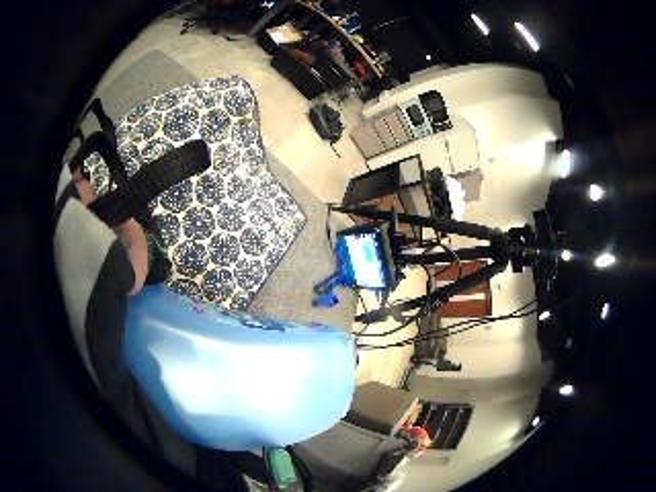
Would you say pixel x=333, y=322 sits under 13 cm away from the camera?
no
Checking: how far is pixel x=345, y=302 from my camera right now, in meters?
0.321 m
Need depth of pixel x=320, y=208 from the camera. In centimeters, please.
30.5 cm
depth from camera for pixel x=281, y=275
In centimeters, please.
21.9 cm
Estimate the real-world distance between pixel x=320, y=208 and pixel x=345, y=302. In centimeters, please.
20.7 cm
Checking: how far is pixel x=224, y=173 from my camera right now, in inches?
6.1 in
